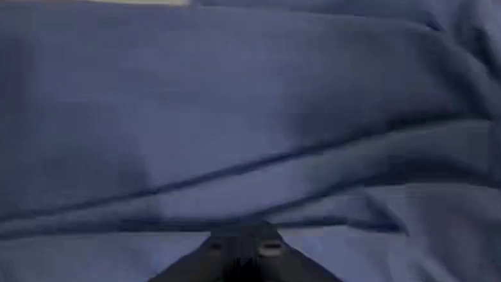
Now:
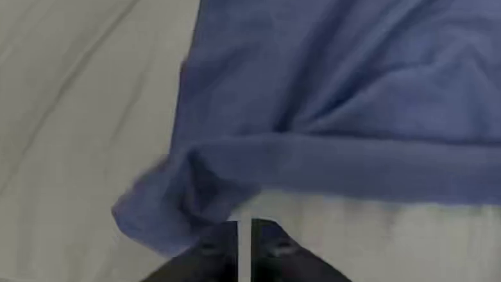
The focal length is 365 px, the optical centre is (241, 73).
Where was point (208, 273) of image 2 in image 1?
on the gripper
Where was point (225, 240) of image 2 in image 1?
on the gripper
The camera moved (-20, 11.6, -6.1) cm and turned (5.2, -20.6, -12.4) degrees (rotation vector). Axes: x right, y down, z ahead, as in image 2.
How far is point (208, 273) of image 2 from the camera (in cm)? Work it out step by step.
In image 1: it moves with the camera, so can't triangulate
Depth by eye ≈ 8.0 cm
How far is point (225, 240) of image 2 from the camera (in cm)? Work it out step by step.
In image 1: it moves with the camera, so can't triangulate
Depth by eye ≈ 9.7 cm
